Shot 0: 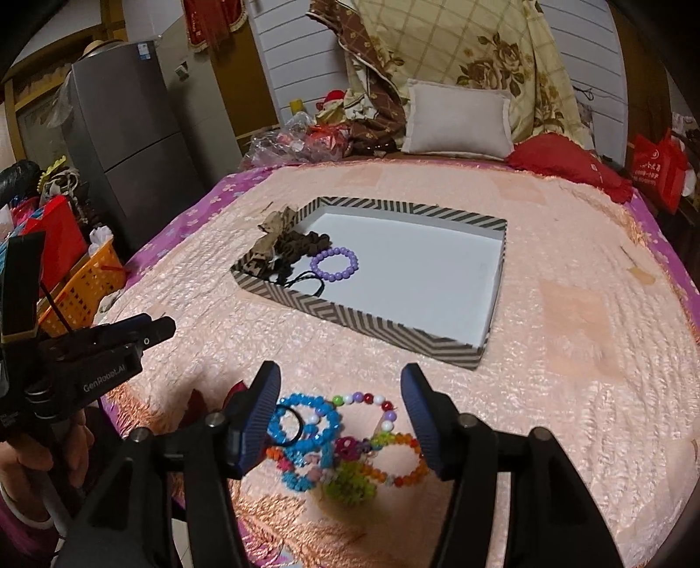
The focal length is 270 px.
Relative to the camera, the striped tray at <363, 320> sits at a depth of 251 millimetres.
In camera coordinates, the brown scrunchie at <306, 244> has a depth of 381 millimetres.
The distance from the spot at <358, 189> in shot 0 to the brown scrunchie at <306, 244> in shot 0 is 261 millimetres.
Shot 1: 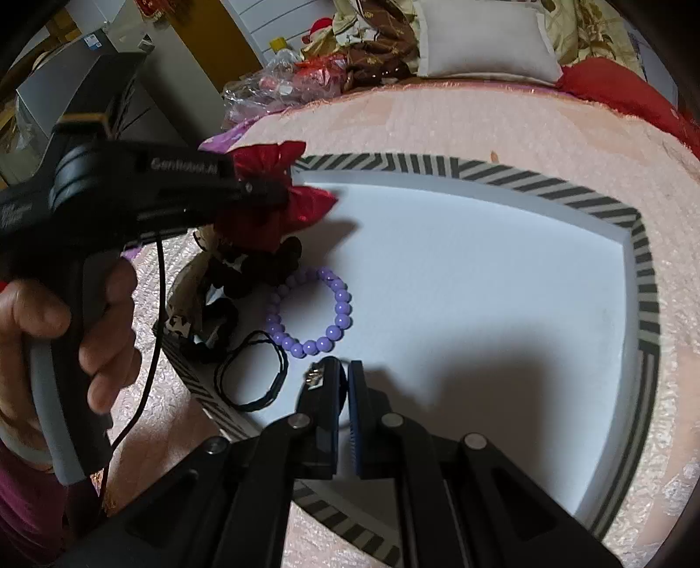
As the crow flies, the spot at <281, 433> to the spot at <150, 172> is 102 millimetres.
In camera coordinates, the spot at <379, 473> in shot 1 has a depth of 66 millimetres.
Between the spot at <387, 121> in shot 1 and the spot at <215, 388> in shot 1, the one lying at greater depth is the spot at <387, 121> in shot 1.
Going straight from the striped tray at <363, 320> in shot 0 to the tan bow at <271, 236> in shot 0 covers 206 millimetres.
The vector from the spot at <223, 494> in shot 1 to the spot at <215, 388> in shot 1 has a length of 139 millimetres.
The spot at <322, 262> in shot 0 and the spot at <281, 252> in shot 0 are 63 millimetres apart.
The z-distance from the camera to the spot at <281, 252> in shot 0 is 384 millimetres.
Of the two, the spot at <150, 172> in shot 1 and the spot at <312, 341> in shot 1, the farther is the spot at <312, 341> in shot 1.
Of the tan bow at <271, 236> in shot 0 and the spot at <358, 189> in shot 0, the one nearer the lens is the tan bow at <271, 236> in shot 0.
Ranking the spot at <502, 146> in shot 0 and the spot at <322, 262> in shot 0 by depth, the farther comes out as the spot at <502, 146> in shot 0.
